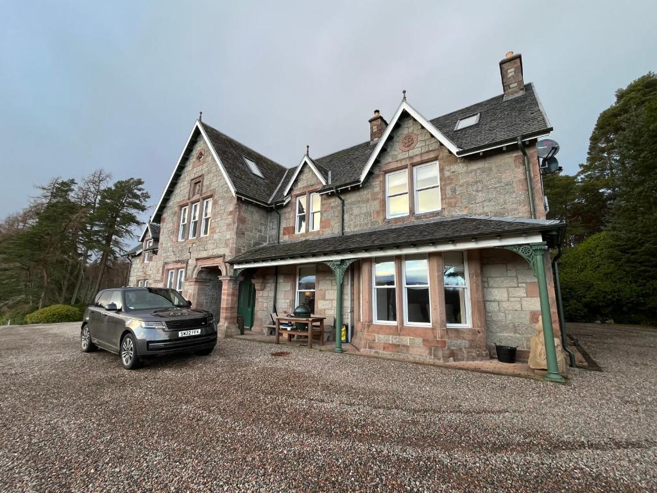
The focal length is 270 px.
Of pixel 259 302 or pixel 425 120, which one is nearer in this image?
pixel 425 120

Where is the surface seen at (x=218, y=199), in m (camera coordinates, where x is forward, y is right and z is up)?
(13.66, -5.54, 2.34)

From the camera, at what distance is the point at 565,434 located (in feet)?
11.9

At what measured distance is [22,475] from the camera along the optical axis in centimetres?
271

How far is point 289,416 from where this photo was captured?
4.05m

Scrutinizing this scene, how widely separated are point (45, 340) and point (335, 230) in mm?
12314

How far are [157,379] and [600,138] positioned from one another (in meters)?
39.8

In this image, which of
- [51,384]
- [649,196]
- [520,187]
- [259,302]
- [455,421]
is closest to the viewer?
[455,421]

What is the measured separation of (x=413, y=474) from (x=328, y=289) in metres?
8.39

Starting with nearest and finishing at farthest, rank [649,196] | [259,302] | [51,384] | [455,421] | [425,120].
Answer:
1. [455,421]
2. [51,384]
3. [425,120]
4. [259,302]
5. [649,196]

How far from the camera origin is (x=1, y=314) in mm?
25812

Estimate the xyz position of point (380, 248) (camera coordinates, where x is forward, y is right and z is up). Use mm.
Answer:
(8000, 1524, -47)

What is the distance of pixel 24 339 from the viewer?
11133mm

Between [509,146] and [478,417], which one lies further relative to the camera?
[509,146]

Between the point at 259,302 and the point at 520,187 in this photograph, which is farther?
the point at 259,302

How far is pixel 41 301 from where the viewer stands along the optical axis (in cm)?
2350

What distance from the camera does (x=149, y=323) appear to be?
21.2 feet

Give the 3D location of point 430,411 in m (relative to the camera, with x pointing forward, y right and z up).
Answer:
(4.28, 1.62, -2.61)

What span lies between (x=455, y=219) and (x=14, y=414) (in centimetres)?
1047

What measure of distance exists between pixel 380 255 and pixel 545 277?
12.9 feet

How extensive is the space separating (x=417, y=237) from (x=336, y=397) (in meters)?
4.65

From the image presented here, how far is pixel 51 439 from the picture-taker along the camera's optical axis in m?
3.40

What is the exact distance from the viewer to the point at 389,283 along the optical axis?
888cm
